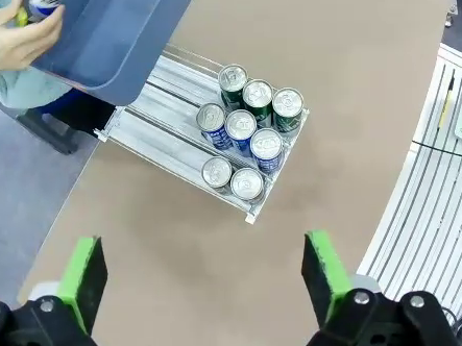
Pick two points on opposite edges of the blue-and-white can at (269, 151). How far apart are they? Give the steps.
True span ≈ 5.0 cm
Opposite edges: (251, 151), (283, 151)
Span in the image = 283 − 251 = 32 px
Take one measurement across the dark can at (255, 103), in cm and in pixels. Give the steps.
True span ≈ 4.5 cm
Opposite edges: (244, 103), (271, 103)
Span in the image = 271 − 244 = 27 px
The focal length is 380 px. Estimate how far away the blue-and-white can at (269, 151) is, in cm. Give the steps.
Distance = focal length × true span / span in the image = 380 × 5.0 / 32 = 59.4 cm
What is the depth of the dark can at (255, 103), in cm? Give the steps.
Distance = focal length × true span / span in the image = 380 × 4.5 / 27 = 63.3 cm
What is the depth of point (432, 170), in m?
0.77
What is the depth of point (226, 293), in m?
0.66
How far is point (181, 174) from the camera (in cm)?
74.2
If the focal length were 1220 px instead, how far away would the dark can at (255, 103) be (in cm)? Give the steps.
Distance = focal length × true span / span in the image = 1220 × 4.5 / 27 = 203.3 cm
